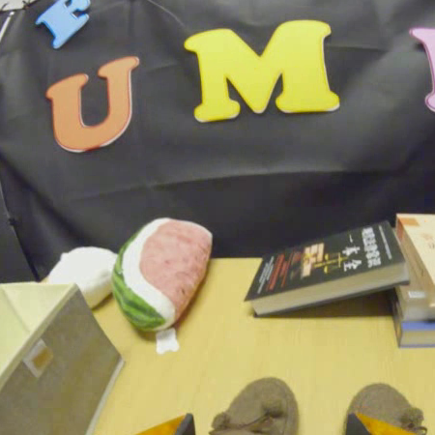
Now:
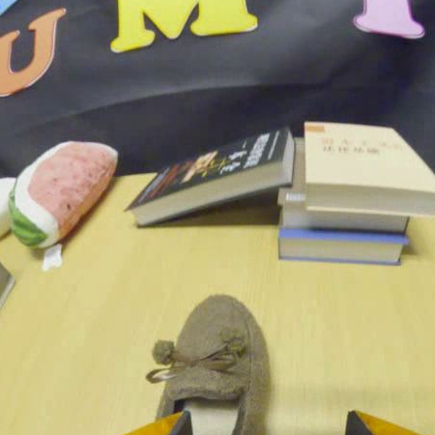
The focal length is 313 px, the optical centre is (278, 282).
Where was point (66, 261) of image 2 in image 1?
[183, 346]
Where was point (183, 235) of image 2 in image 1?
[303, 326]
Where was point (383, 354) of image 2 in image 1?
out of view
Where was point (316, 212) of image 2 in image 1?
out of view
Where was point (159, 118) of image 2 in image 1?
[247, 199]
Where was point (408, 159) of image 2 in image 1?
out of view
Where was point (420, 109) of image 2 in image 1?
out of view
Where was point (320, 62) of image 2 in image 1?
[397, 148]
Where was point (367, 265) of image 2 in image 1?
out of view
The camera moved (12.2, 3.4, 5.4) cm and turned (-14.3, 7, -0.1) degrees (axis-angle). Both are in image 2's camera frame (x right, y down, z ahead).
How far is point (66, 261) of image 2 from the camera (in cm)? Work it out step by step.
In image 1: (183, 346)
Lens distortion: too large to triangulate
Estimated depth ≈ 40.5 cm
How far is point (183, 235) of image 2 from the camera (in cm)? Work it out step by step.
In image 1: (303, 326)
Lens distortion: too large to triangulate
Estimated depth ≈ 44.4 cm
